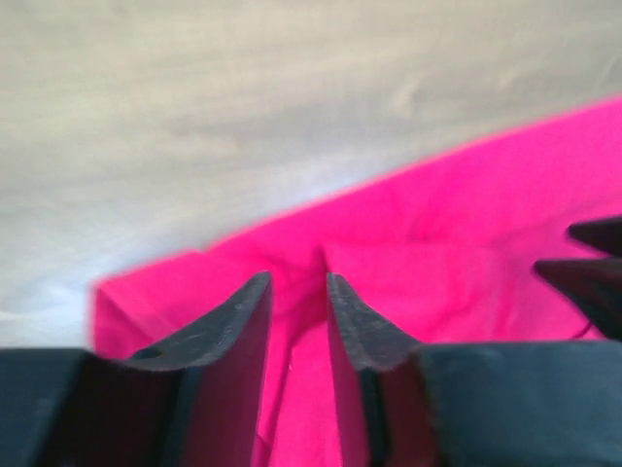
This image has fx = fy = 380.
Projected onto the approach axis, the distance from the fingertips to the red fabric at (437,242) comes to 9.0 centimeters.
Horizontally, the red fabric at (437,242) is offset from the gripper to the right.
